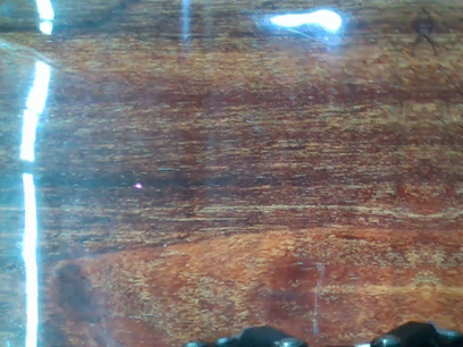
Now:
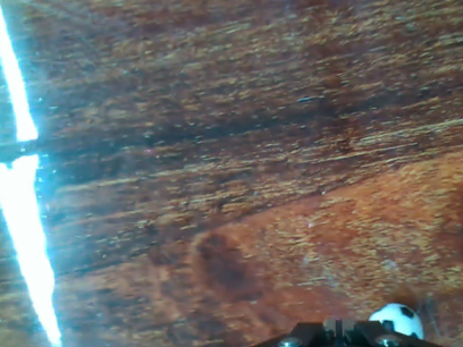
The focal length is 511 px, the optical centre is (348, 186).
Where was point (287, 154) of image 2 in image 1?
[142, 210]
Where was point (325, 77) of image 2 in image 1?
[183, 155]
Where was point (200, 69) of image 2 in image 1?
[88, 134]
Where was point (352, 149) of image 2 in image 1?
[195, 214]
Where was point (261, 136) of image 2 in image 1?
[124, 192]
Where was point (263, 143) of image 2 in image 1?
[125, 198]
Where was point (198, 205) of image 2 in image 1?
[64, 238]
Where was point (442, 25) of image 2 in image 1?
[281, 132]
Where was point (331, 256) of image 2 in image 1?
[161, 298]
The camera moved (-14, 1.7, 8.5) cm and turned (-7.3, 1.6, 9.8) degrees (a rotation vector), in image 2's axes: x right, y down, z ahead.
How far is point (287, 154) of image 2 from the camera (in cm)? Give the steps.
Same point in image 1: (142, 210)
Lens distortion: small
With the camera's turn undone = (142, 210) rotated by (7.3, -1.6, -9.8) degrees = (127, 181)
Parallax in x = 127 - 287 = -160 px
Pixels from centre = 127 - 348 = -221 px
Depth = (focal length * move right - pixels from centre * move ahead) / parallax = (511 * (-14) - (-221) * 8.5) / (-160) = (-7154 - (-1878.5)) / (-160) = -5275.5 / (-160) = 33.0 cm
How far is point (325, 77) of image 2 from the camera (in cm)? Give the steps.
Same point in image 1: (183, 155)
Lens distortion: small
With the camera's turn undone = (183, 155) rotated by (7.3, -1.6, -9.8) degrees = (156, 119)
Parallax in x = 156 - 325 = -169 px
Pixels from centre = 156 - 348 = -192 px
Depth = (focal length * move right - pixels from centre * move ahead) / parallax = (511 * (-14) - (-192) * 8.5) / (-169) = (-7154 - (-1632)) / (-169) = -5522 / (-169) = 32.7 cm
